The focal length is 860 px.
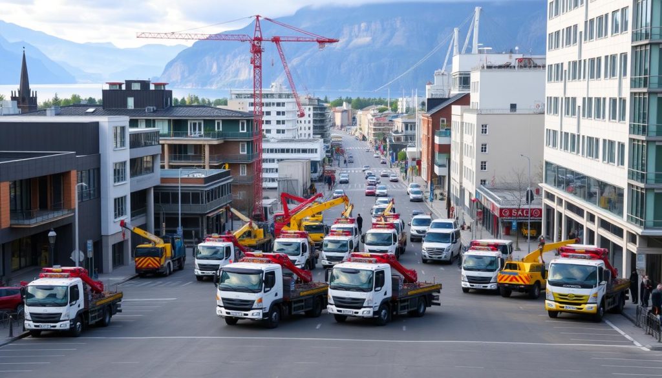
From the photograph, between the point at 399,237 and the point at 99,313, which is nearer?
the point at 99,313

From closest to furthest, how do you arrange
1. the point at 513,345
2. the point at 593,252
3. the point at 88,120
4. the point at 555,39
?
1. the point at 513,345
2. the point at 593,252
3. the point at 88,120
4. the point at 555,39

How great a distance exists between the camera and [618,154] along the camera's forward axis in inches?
2009

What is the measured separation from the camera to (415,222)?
7250 cm

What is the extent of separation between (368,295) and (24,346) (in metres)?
12.7

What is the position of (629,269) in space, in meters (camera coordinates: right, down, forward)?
(17.19, 4.61, 49.53)

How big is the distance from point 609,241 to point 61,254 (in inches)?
1360

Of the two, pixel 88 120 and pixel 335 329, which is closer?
pixel 335 329

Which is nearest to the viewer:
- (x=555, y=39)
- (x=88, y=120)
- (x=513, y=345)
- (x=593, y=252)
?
(x=513, y=345)

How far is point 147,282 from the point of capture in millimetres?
52000

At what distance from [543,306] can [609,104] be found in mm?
17935

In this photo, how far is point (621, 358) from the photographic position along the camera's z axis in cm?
2880

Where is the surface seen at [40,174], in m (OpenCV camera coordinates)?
(-16.56, -0.81, 49.09)

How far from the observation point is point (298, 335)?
105ft

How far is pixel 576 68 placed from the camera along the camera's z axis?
205ft

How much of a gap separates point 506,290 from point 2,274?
1068 inches

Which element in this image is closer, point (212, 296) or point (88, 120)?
point (212, 296)

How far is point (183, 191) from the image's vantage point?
73.9 m

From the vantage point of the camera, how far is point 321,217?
70250 mm

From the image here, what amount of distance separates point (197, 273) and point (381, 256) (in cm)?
1731

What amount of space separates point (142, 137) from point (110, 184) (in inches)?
405

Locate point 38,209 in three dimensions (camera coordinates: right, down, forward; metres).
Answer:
(-17.97, 1.27, 52.94)

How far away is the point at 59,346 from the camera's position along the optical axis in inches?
1213
